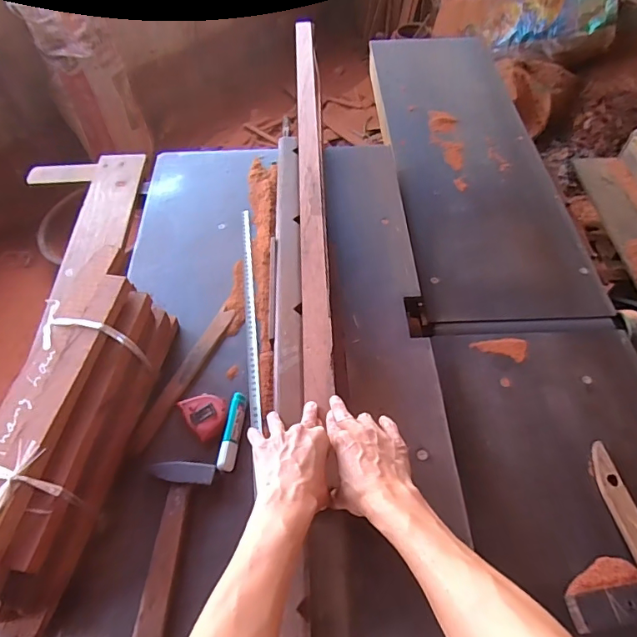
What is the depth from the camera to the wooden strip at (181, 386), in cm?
69.3
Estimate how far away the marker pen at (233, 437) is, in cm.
63.7
